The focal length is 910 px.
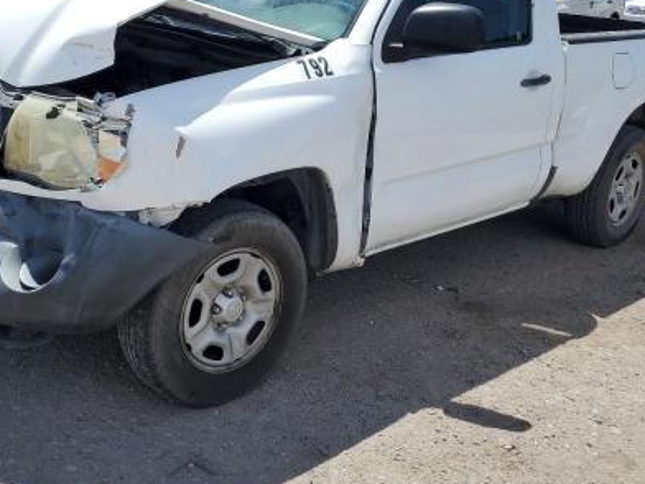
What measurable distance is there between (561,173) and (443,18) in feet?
5.81

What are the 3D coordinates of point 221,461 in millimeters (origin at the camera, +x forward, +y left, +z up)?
(3297, 364, -784)

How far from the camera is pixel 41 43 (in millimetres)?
3137

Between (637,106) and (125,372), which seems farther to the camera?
(637,106)

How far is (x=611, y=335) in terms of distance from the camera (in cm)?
476

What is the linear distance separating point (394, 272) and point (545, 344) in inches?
40.2

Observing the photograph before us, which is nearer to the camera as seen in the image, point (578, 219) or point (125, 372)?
point (125, 372)

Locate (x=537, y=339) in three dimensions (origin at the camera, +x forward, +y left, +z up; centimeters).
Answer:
(460, -105, -48)

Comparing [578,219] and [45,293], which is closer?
[45,293]

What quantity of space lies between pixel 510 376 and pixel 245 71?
1842 millimetres

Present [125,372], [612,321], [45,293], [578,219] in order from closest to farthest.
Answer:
[45,293]
[125,372]
[612,321]
[578,219]

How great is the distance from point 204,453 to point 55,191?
1.08 meters

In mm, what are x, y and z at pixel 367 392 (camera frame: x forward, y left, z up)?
(3905, -187, -631)

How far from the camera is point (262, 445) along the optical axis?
11.2 feet

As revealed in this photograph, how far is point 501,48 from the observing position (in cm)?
456

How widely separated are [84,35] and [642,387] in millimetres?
2869

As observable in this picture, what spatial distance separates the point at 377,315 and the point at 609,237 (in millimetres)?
2092

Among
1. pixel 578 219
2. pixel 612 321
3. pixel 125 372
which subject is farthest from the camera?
pixel 578 219

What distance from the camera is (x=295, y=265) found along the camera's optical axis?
144 inches

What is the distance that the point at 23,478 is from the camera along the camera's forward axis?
308 centimetres

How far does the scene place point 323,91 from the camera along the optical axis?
11.8ft

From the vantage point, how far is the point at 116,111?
300 centimetres

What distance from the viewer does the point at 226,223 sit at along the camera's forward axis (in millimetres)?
3323
